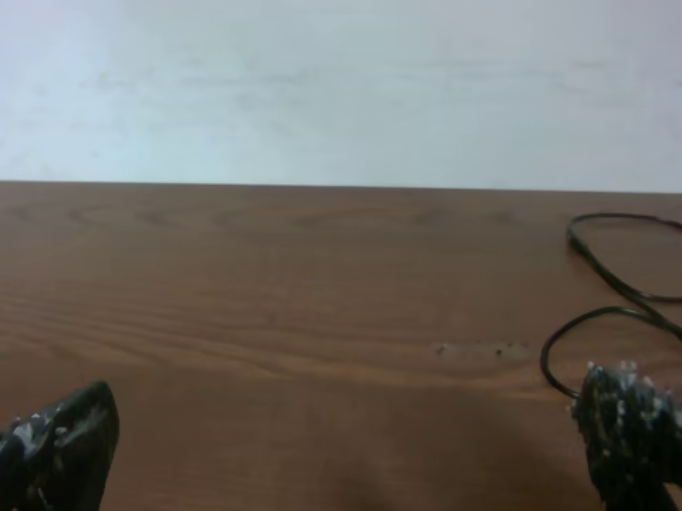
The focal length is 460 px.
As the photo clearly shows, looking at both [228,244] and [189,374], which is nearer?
[189,374]

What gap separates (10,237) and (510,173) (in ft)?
2.026

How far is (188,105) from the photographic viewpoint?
603 mm

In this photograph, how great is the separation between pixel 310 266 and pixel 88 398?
374 millimetres

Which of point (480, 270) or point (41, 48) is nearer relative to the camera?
point (480, 270)

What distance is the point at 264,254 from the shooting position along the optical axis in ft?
1.588

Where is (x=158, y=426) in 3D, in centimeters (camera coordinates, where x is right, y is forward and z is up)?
(-12.0, 30.1, -11.3)

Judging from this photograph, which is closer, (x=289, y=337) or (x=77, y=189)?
(x=289, y=337)

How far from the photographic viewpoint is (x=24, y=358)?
1.179 ft

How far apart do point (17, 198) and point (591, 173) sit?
773 mm

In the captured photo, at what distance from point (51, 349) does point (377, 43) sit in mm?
458

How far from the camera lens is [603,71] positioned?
52.0cm

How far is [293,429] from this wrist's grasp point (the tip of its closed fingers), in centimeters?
21.8

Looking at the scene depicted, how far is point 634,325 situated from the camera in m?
0.367

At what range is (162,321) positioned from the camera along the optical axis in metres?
0.394

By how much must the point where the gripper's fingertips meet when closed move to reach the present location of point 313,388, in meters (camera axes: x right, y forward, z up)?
(-0.018, 0.230, -0.059)

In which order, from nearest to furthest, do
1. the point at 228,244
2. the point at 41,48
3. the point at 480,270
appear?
the point at 480,270 < the point at 228,244 < the point at 41,48

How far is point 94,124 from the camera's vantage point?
63.6 centimetres

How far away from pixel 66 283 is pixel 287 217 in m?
0.244

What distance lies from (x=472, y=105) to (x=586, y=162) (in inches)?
6.27

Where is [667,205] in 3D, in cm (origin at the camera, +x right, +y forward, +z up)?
(38.5, 54.5, 6.0)

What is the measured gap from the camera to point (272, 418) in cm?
30.3

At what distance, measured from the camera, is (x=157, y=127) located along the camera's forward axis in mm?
624

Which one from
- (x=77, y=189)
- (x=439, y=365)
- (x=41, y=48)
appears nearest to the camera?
(x=439, y=365)

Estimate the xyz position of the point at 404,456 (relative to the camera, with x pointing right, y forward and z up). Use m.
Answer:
(0.038, 0.277, -0.120)

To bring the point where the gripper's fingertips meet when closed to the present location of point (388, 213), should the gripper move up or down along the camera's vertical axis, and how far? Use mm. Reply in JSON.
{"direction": "up", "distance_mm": 85}

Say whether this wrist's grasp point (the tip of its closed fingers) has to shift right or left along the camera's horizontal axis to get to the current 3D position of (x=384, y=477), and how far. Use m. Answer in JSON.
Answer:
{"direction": "right", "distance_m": 0.027}
